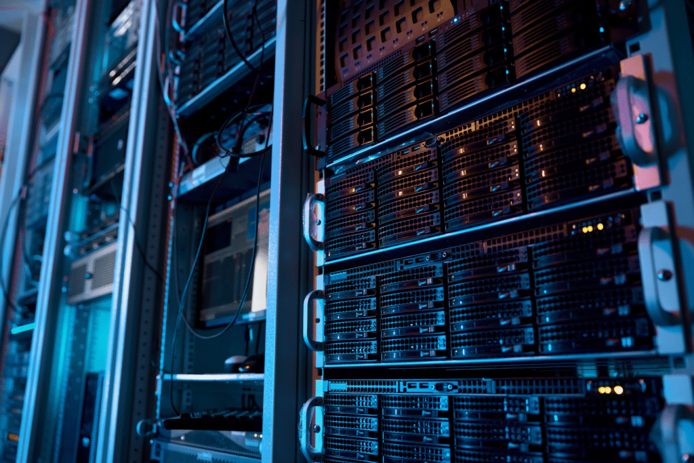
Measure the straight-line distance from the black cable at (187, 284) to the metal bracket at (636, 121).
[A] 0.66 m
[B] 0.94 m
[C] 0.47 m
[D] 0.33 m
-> B
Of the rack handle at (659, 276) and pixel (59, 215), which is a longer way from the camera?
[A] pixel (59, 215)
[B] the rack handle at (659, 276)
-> A
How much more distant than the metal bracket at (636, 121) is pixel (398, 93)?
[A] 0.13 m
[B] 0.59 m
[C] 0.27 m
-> C
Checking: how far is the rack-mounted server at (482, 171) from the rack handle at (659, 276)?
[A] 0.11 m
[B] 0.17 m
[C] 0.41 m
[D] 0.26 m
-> D
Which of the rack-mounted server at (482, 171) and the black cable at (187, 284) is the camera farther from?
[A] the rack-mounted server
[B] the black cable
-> B
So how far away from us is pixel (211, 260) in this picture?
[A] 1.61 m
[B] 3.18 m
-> A
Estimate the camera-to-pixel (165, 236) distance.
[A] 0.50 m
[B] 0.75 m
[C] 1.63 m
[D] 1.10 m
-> C
